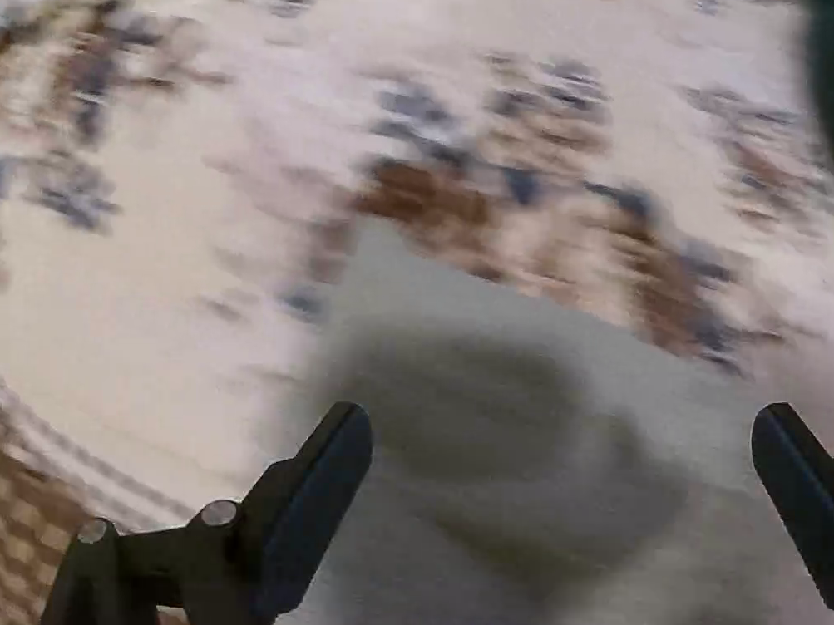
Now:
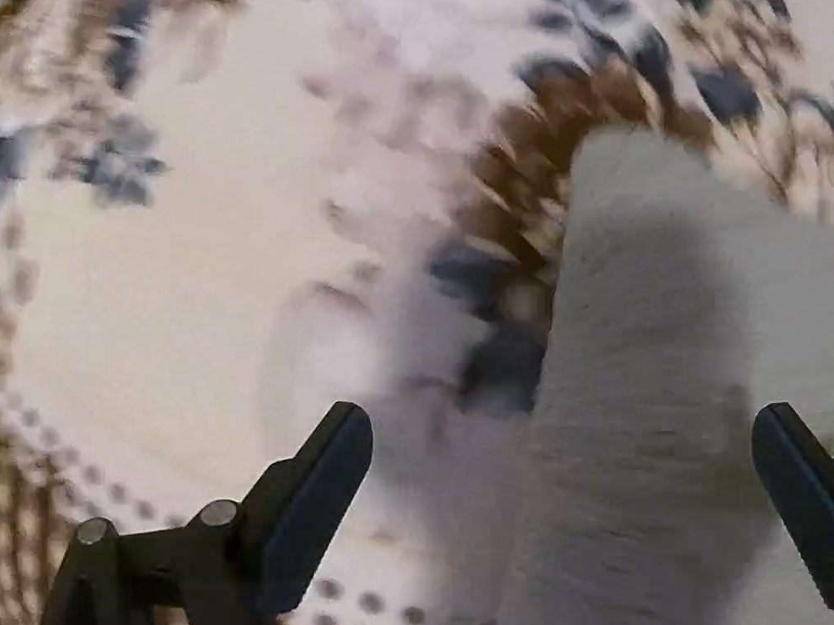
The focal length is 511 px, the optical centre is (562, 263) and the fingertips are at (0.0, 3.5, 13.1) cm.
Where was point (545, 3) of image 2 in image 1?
[389, 114]
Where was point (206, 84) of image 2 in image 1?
[148, 150]
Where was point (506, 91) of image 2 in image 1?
[351, 180]
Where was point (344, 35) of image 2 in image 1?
[246, 126]
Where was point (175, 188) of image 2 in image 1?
[120, 224]
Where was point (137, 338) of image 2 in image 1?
[85, 329]
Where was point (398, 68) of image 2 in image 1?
[279, 156]
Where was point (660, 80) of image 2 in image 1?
[469, 176]
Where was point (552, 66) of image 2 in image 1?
[387, 163]
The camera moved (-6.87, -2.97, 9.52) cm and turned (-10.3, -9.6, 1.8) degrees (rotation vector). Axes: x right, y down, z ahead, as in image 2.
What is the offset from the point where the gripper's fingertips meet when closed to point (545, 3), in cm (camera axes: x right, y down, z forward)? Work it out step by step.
Match in image 1: (389, 114)
Lens distortion: too large to triangulate
Estimated depth ~ 28.4 cm
Right of the camera ~ -1.1 cm
Down from the camera ~ -15.9 cm
From the fingertips = (right, down, depth) - fingertips = (-1.1, -15.9, 28.4) - (0.0, 3.5, 13.1) = (-1.1, -19.4, 15.3) cm
Between the fingers? no
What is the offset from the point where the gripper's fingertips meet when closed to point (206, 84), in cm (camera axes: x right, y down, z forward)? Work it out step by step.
Match in image 1: (148, 150)
Lens distortion: too large to triangulate
Estimated depth ~ 22.8 cm
Right of the camera ~ -20.4 cm
Down from the camera ~ -10.3 cm
From the fingertips = (right, down, depth) - fingertips = (-20.4, -10.3, 22.8) - (0.0, 3.5, 13.1) = (-20.4, -13.8, 9.7) cm
Between the fingers? no
